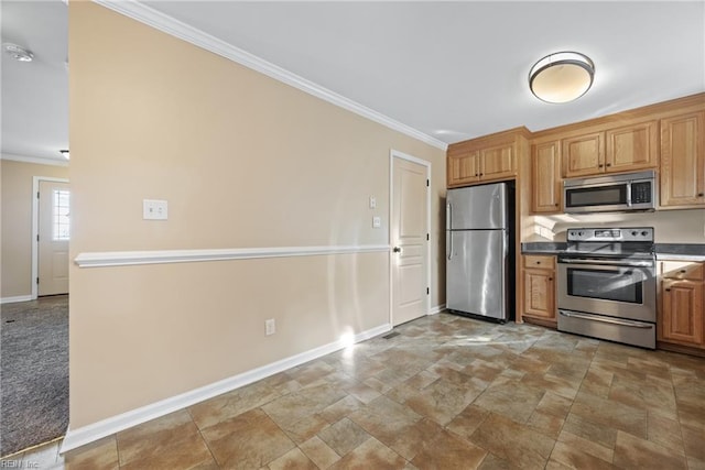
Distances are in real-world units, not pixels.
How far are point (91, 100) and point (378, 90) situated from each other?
6.75ft

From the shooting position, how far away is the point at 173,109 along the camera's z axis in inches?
72.5

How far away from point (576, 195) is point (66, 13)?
181 inches

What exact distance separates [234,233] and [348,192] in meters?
1.19

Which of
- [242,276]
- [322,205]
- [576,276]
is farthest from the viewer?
[576,276]

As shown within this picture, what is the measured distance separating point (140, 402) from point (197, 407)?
32 centimetres

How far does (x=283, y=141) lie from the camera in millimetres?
2373

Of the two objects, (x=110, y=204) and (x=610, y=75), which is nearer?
(x=110, y=204)

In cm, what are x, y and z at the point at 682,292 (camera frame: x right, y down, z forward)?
(296, 51, 263)

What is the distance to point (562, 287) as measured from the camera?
3.23m

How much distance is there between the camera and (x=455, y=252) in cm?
386

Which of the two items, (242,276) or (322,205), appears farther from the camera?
(322,205)

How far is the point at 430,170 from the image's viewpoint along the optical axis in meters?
3.88

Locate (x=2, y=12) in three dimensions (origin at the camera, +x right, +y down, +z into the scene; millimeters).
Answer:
(-2092, -1331, 1757)

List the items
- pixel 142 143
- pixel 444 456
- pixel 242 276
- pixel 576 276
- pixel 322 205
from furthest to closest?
pixel 576 276, pixel 322 205, pixel 242 276, pixel 142 143, pixel 444 456

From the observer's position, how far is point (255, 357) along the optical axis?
7.20 feet

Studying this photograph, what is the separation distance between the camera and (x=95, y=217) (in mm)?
1589

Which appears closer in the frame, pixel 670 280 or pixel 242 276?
pixel 242 276

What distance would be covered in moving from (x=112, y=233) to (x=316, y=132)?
66.1 inches

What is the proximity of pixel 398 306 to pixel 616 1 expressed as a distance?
117 inches

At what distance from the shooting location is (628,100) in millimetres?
2783

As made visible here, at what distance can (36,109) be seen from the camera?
312 cm

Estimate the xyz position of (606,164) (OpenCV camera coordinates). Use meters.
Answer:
(2.71, -0.75, 3.13)
